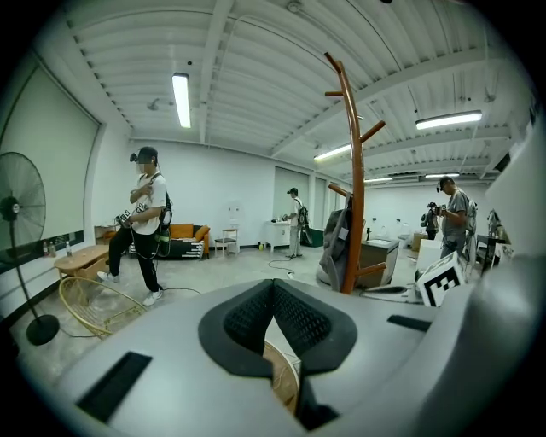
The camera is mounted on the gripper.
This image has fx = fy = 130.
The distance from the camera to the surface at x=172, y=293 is 4.7 ft.
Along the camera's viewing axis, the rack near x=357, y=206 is 1.1 ft out.
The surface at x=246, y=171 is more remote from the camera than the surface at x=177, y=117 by 6.4 ft.
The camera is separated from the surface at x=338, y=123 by 8.3 ft.
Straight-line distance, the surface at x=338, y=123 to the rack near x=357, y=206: 11.2 ft.
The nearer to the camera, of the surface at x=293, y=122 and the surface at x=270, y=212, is the surface at x=293, y=122.
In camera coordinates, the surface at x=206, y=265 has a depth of 8.7 ft.
